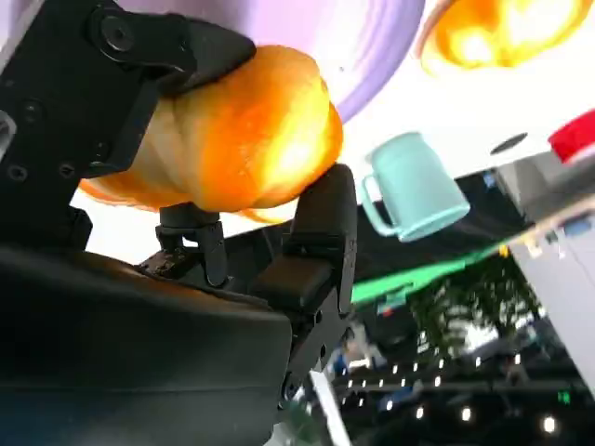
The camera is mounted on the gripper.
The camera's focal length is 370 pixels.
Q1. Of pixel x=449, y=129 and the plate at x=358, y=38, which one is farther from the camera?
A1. Pixel x=449, y=129 is further away.

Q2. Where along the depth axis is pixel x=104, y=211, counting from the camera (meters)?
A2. Its depth is about 0.308 meters.

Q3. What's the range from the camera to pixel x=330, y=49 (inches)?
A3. Approximately 8.6 inches.

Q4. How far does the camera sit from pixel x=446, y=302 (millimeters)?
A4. The depth is 3946 millimeters.

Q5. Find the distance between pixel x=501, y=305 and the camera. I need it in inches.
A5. 149.3 inches or so.

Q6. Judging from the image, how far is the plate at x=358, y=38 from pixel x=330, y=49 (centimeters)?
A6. Best guess: 1.7 centimeters.

